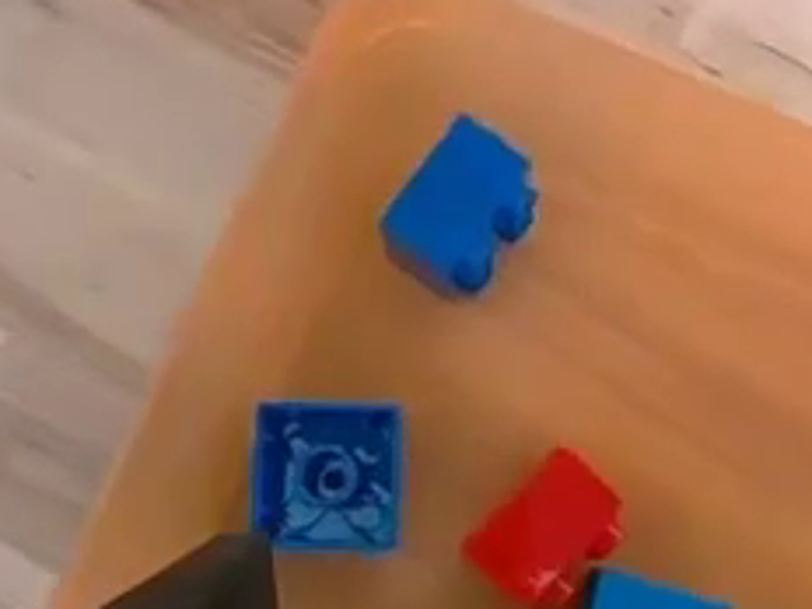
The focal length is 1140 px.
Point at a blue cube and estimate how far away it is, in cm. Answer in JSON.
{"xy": [463, 208], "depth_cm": 25.2}
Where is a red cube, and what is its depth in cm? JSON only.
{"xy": [544, 526], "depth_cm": 24.4}
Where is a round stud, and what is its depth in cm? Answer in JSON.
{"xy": [323, 481], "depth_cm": 24.0}
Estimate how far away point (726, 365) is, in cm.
28.3
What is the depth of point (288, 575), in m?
0.272
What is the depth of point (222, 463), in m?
0.275
